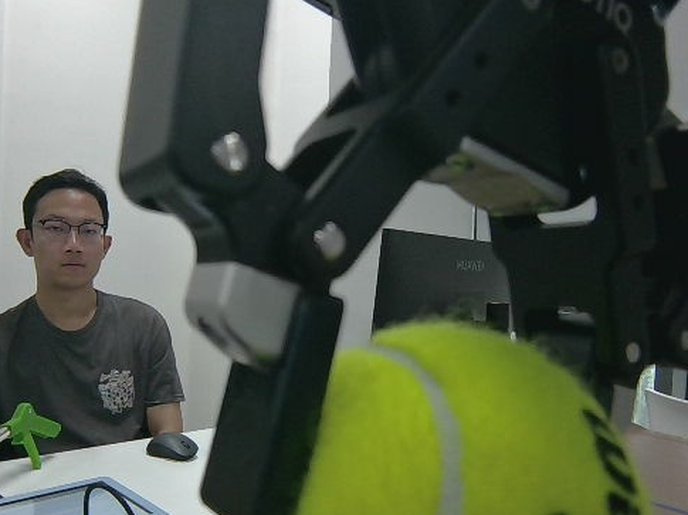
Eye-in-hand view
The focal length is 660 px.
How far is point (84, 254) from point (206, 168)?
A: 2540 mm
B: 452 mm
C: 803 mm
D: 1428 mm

D: 1428 mm

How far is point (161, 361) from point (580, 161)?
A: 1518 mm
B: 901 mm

A: 1518 mm

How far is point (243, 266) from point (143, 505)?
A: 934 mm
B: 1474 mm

A: 934 mm

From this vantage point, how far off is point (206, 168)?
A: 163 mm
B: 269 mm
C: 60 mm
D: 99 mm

D: 99 mm

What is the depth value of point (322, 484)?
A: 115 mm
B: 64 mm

A: 115 mm

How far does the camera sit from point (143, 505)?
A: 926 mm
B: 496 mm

A: 926 mm

